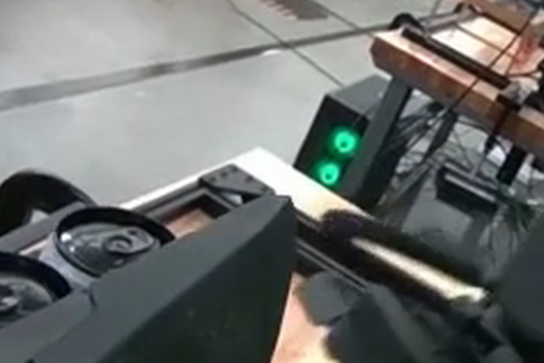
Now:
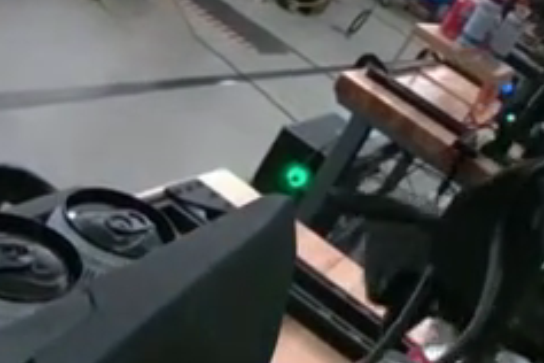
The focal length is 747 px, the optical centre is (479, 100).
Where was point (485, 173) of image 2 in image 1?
[533, 128]
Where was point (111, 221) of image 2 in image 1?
[108, 243]
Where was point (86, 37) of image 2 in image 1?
[128, 20]
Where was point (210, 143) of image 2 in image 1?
[257, 115]
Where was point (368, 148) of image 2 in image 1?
[411, 108]
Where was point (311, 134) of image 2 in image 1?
[354, 98]
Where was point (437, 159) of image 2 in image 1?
[481, 115]
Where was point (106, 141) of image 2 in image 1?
[158, 121]
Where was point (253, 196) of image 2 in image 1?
[291, 175]
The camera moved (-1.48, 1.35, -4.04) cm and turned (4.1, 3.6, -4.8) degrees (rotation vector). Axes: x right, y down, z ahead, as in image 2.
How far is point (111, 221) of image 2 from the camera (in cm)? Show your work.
In image 1: (108, 243)
Lens distortion: small
Corrected for the turn = (108, 243) rotated by (-4.1, -3.6, 4.8) degrees = (28, 270)
Disparity in x = 28 - 111 = -83 px
Pixels from centre = 28 - 479 = -451 px
Depth = (focal length * move right - pixels from centre * move ahead) / disparity = (747 * (-1.48) - (-451) * (-4.04)) / (-83) = (-1105.56 - 1822.04) / (-83) = -2927.6 / (-83) = 35.3 cm
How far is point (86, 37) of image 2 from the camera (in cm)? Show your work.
In image 1: (128, 20)
Lens distortion: small
Corrected for the turn = (128, 20) rotated by (-4.1, -3.6, 4.8) degrees = (77, 40)
Disparity in x = 77 - 86 = -9 px, too small to triangulate
Depth by eye ≈ 346.0 cm
